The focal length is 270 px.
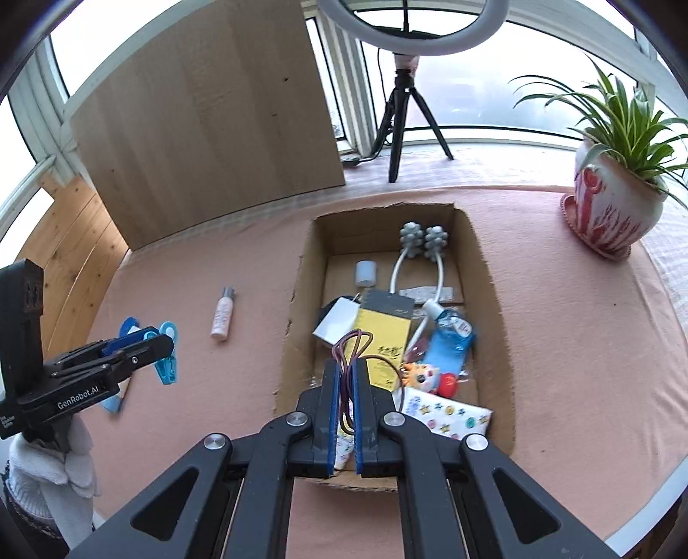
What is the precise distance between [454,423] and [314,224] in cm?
23.9

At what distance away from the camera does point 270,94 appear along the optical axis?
30.8 cm

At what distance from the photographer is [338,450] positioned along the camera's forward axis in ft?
0.631

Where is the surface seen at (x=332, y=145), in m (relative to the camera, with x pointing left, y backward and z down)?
(0.021, -0.376, -0.246)

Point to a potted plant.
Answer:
(611,211)

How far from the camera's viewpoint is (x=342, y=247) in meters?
0.318

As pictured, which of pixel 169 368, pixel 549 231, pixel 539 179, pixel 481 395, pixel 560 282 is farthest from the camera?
pixel 539 179

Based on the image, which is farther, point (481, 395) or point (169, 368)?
point (481, 395)

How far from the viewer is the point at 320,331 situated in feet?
0.799

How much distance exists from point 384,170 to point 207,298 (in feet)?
1.201

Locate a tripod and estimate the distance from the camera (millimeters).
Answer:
[404, 99], 320 millimeters

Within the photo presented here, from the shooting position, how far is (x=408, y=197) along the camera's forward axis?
36.8 cm

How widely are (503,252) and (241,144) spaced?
0.429 metres

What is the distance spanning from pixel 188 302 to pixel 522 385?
436mm

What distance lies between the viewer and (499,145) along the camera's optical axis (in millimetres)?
440

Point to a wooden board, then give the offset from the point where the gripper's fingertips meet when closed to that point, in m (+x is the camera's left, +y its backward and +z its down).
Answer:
(207, 125), offset (0.233, -0.201, -0.326)

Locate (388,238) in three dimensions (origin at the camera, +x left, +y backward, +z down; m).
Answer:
(-0.051, -0.301, -0.069)

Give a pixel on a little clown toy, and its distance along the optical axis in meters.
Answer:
[426,379], 0.197 meters

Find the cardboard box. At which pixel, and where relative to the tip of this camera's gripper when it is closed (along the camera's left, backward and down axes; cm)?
[474,276], offset (-12.3, -10.4, -5.7)

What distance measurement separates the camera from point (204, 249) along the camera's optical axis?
0.412 m

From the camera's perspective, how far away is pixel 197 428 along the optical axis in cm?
23.9

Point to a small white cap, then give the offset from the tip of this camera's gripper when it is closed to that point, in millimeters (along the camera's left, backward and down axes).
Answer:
[366,273], offset (-21, -156, -63)

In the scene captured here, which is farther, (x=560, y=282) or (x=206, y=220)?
(x=206, y=220)
